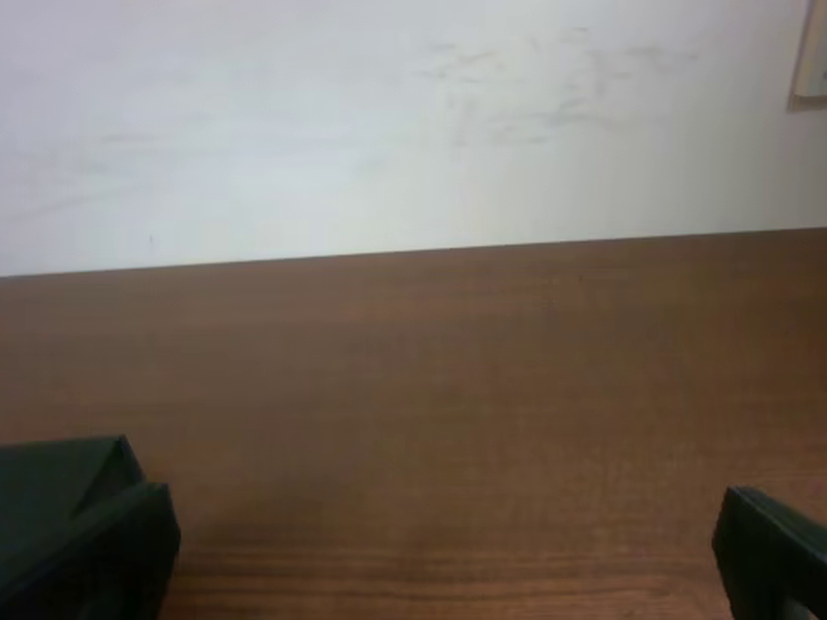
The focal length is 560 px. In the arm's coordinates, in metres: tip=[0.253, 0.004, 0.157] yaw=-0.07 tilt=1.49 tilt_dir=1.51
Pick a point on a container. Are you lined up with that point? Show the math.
Container: at (2, 491)
Spot straight below the gripper: below the image
Error right in the image ≈ -0.193 m
Error up in the image ≈ 0.098 m
Image right, in the arm's axes = (cos(yaw), sin(yaw)) = (cos(-0.07), sin(-0.07)) = (0.998, -0.070)
Image up, in the arm's axes = (-sin(yaw), cos(yaw)) = (0.070, 0.998)
Move = error right · image right + error up · image up = -0.193 · (0.998, -0.070) + 0.098 · (0.070, 0.998) = (-0.186, 0.111) m
New position = tip + move = (0.253, 0.004) + (-0.186, 0.111) = (0.067, 0.115) m
Length of the move = √((-0.186)² + 0.111²) = 0.217 m
Lined up (within 0.02 m)? 0.217 ≥ 0.02, so no
